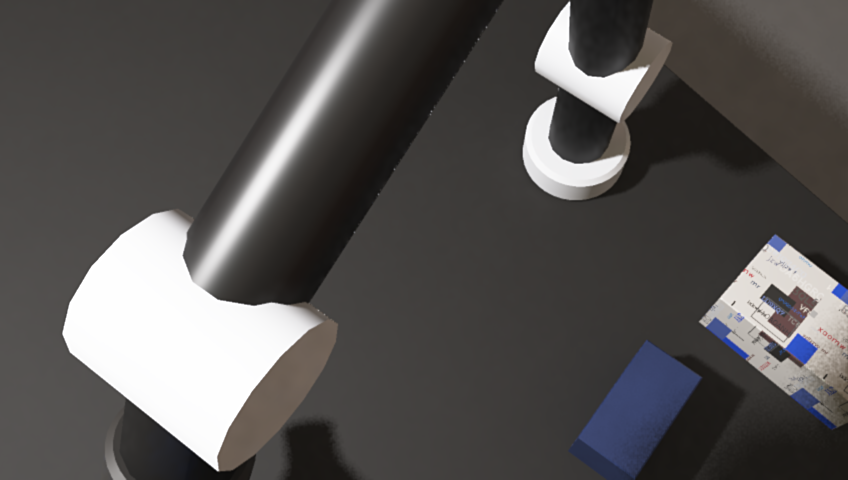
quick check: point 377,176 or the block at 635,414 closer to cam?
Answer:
Point 377,176.
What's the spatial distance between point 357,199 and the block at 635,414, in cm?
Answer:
41.5 cm.
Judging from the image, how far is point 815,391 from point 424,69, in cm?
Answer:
50.8 cm.
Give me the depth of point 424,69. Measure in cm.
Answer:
31.6 cm.
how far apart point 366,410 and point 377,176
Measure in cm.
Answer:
43.9 cm.
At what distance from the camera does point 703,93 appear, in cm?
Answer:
190.8 cm.
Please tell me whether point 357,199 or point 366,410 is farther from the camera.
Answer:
Point 366,410.
